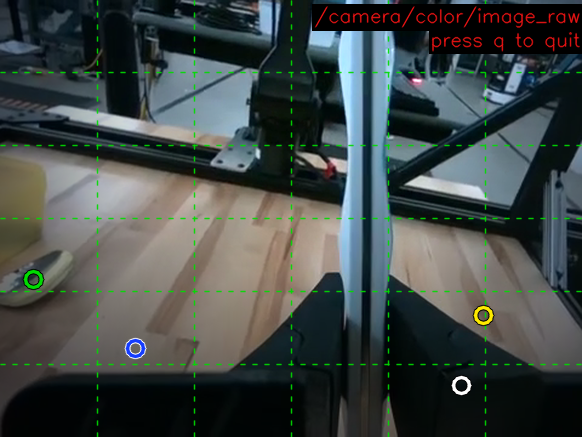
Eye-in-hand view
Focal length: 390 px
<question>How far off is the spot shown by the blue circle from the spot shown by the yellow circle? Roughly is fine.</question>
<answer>32 centimeters</answer>
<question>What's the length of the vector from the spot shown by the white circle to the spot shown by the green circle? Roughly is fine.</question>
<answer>34 centimeters</answer>
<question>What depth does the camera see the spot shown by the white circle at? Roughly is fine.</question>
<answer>5 centimeters</answer>
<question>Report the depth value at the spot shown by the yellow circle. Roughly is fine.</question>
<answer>38 centimeters</answer>
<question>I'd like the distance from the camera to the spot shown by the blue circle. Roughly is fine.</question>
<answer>29 centimeters</answer>
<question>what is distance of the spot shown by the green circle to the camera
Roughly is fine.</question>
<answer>32 centimeters</answer>
